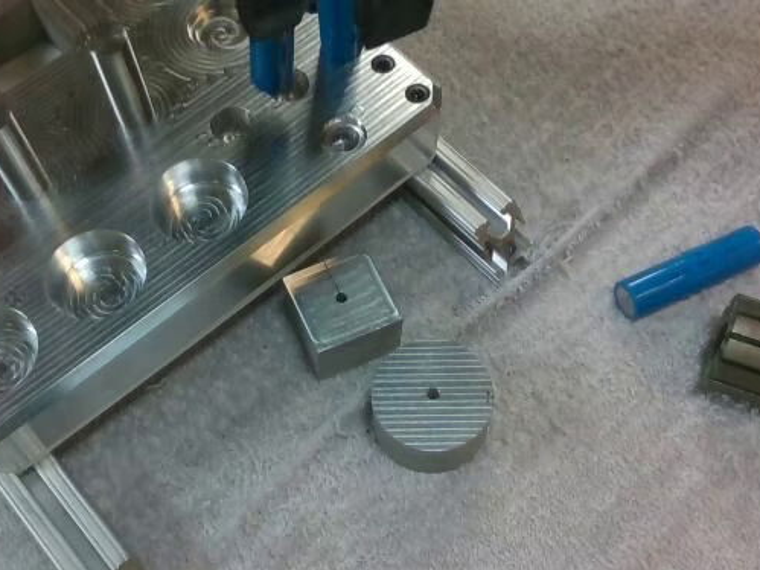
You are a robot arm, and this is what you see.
(1) Let's figure out how wide the round ribbed metal disc is. In mm, please. No need to be exact.
Solution: 48
(2) Is the small square metal block small enough across to fit a 94 millimeters opening?
Solution: Yes
